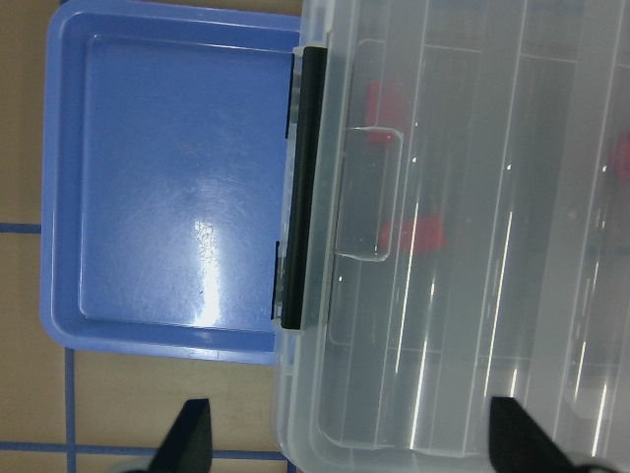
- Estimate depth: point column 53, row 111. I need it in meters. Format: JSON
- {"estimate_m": 0.427}
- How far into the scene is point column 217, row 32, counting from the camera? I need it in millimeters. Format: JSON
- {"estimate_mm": 431}
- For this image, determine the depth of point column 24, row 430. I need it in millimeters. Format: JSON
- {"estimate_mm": 484}
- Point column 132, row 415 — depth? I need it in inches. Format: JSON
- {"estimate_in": 19.1}
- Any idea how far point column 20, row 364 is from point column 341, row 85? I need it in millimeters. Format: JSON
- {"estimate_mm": 444}
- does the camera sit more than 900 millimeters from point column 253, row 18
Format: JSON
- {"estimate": false}
